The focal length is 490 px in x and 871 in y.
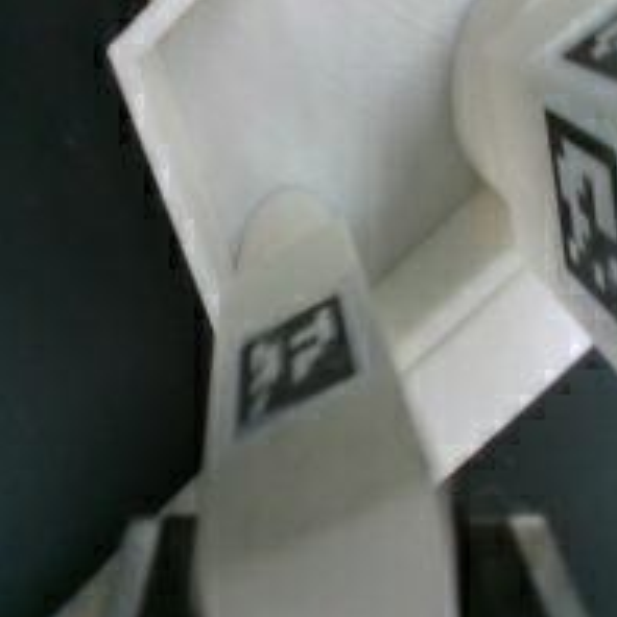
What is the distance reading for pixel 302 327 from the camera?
0.283 feet

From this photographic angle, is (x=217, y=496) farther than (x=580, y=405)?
No

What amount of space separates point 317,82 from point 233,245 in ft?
0.11

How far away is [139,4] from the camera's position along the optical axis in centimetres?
12.5

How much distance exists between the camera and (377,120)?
0.14 meters

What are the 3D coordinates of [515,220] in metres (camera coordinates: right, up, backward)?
(0.049, 0.012, -0.119)

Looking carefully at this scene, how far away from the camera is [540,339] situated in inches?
5.02

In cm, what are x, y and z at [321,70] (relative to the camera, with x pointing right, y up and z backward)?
(0.3, 3.6, -13.3)

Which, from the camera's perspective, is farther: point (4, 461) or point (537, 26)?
point (4, 461)

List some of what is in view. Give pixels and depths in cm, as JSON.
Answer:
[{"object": "flat white plastic slab", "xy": [242, 101], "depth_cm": 13.3}, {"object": "white tagged cube-like block", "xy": [580, 180], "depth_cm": 8.7}]

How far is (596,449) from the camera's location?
171 mm

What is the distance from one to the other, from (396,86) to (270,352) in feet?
0.23

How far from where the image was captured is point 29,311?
0.14 meters

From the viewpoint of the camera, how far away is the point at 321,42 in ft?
0.43

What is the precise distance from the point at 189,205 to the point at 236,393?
0.04 meters

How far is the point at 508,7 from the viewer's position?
118 mm

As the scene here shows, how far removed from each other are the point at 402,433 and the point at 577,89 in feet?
0.16
